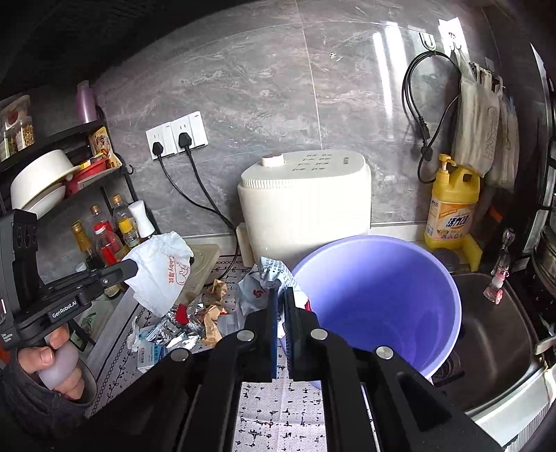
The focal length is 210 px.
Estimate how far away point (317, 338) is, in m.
0.072
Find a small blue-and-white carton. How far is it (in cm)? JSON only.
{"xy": [148, 354], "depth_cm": 30.9}
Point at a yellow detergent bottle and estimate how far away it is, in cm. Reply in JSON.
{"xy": [451, 208], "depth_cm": 37.1}
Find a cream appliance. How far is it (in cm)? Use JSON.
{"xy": [305, 204], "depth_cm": 26.1}
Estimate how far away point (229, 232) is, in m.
0.587
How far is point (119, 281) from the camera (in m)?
0.162
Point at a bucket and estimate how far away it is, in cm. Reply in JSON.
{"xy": [382, 299], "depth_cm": 28.3}
